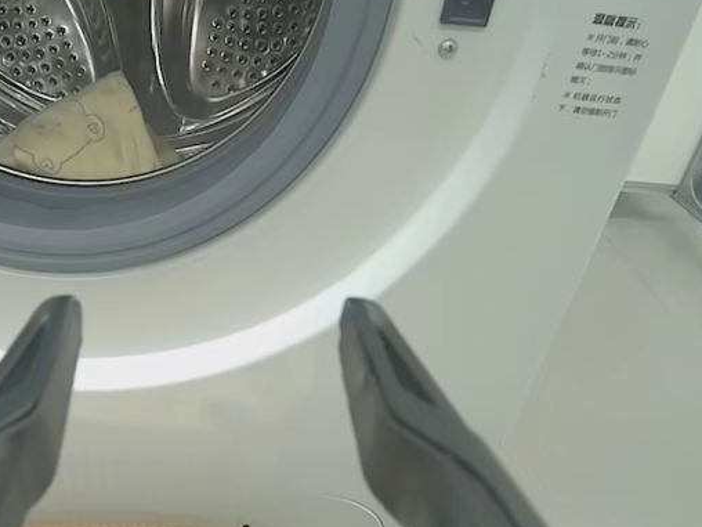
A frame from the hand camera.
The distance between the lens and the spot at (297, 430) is 45.5 cm.
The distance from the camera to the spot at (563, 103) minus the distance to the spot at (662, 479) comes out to -42.4 cm.
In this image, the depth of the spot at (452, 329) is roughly 41.7 cm.
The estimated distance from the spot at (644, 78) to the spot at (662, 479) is 54.6 cm.
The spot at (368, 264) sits 38.8 cm from the camera.
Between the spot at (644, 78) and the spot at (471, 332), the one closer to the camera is the spot at (644, 78).
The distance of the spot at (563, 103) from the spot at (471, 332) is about 14.5 cm.
